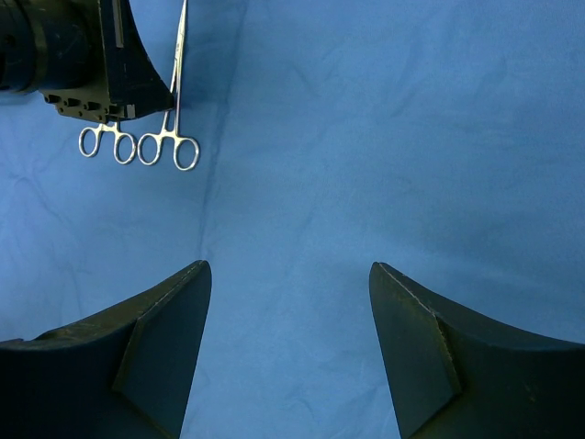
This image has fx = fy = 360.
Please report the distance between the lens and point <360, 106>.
0.278 m
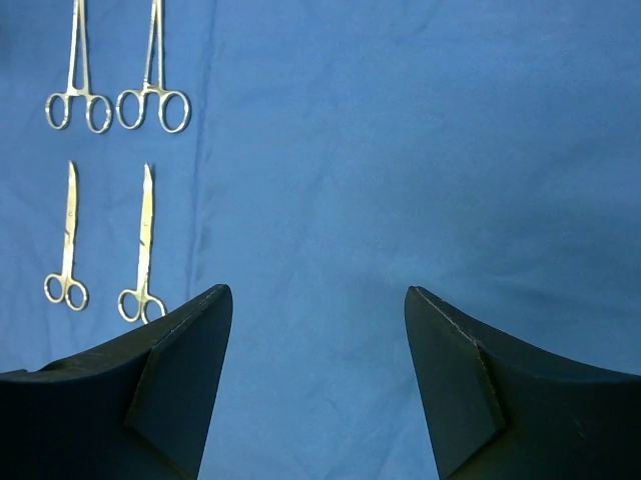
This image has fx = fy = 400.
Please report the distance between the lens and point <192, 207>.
0.301 m
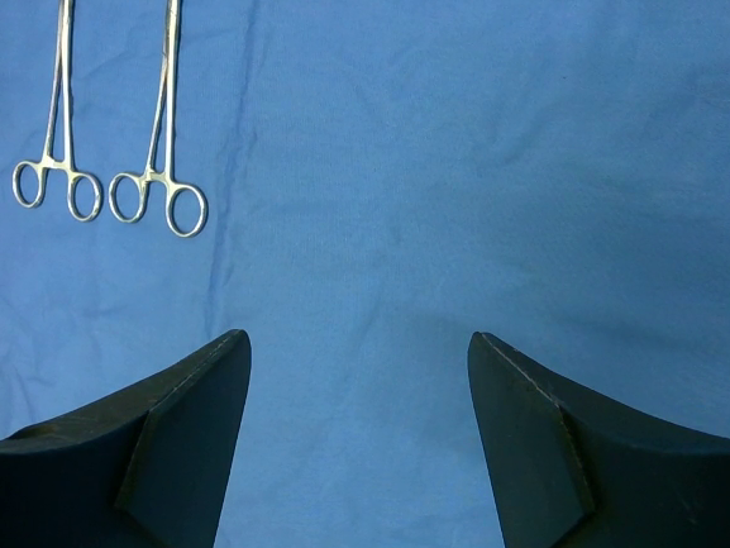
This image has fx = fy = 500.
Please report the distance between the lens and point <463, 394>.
0.253 m
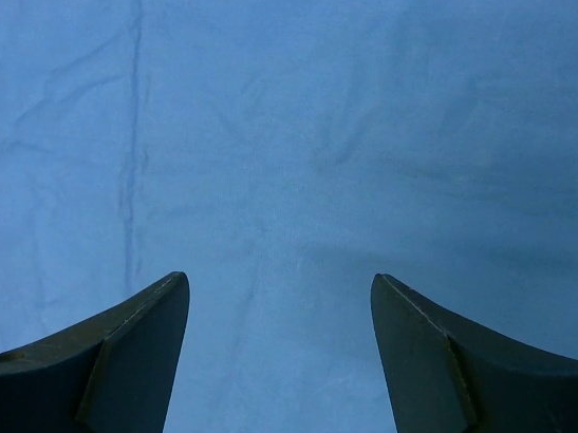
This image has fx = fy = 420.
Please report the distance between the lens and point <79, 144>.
0.300 m
